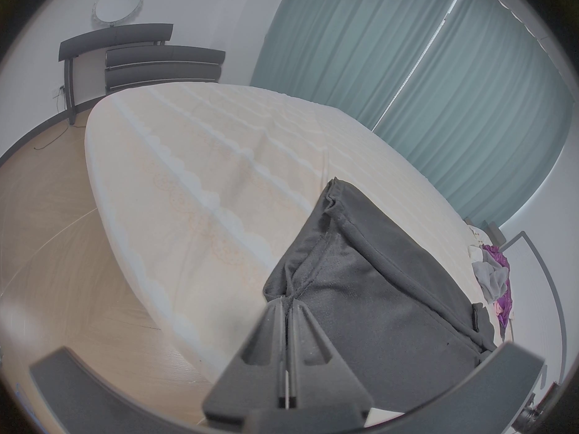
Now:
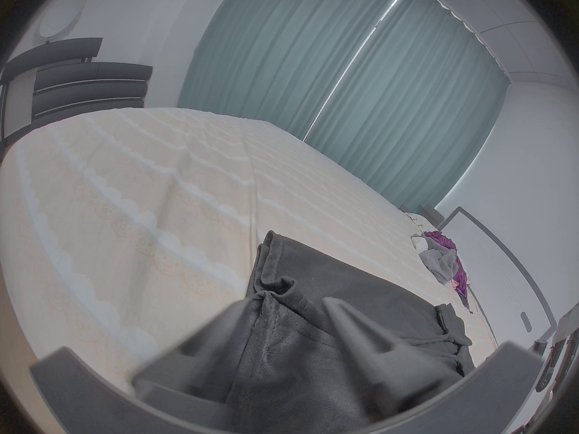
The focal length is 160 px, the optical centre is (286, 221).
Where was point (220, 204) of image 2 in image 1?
[299, 158]
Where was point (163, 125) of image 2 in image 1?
[248, 98]
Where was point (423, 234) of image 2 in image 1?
[481, 246]
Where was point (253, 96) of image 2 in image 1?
[324, 84]
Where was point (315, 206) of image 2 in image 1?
[377, 183]
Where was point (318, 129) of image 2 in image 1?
[388, 122]
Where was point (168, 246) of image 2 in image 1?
[261, 171]
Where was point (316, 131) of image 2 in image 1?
[386, 123]
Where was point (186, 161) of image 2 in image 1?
[272, 125]
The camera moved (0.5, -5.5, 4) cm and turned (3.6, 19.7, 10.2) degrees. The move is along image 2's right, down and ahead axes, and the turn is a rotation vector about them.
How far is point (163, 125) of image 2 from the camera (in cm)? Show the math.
In image 1: (248, 98)
Lens distortion: too large to triangulate
Depth by eye ≈ 27.1 cm
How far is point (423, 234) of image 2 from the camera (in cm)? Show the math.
In image 1: (481, 246)
Lens distortion: too large to triangulate
Depth by eye ≈ 63.1 cm
